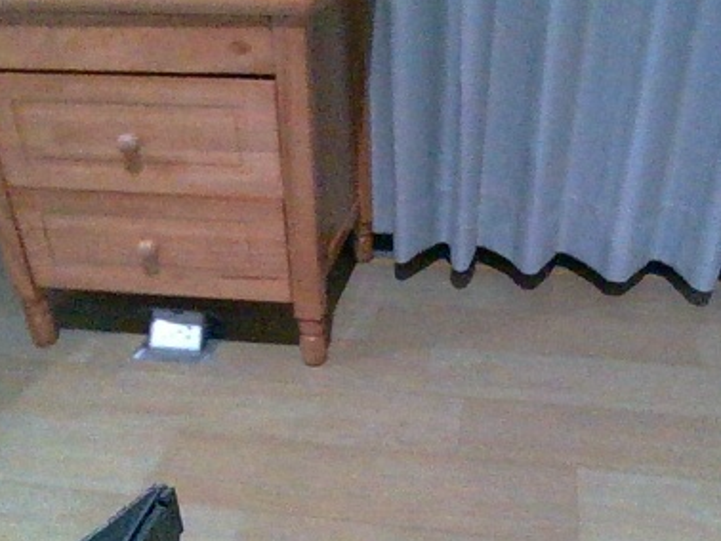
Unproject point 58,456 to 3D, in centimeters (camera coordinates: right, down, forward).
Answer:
(-37.0, 23.0, 94.4)

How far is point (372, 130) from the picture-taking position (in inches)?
46.09

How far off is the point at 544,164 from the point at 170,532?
1.04 metres

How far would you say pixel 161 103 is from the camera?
0.92 meters

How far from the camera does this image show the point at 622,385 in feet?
3.42

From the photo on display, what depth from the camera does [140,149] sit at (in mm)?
948

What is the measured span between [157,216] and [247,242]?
0.379 ft

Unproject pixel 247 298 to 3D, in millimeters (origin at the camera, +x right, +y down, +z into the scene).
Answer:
(-143, 37, 983)

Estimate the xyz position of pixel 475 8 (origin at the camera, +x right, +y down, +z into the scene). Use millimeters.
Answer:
(151, -339, 1011)

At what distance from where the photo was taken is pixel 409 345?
1.15 metres

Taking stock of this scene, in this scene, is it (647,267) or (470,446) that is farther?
(647,267)

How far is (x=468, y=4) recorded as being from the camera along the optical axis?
1.01 meters

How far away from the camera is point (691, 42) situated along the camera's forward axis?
100.6cm

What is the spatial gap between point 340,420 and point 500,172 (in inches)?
16.86

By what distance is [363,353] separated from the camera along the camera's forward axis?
1.14 m

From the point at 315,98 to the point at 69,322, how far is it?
23.08 inches

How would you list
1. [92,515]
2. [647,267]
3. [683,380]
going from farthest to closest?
1. [647,267]
2. [683,380]
3. [92,515]

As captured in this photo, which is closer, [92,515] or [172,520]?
[172,520]

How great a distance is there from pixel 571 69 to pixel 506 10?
115 millimetres

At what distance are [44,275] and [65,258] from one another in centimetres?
4.3

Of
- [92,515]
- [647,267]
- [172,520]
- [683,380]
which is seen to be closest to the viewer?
[172,520]

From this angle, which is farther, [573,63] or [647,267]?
[647,267]

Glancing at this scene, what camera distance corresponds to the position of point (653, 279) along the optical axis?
1301 mm
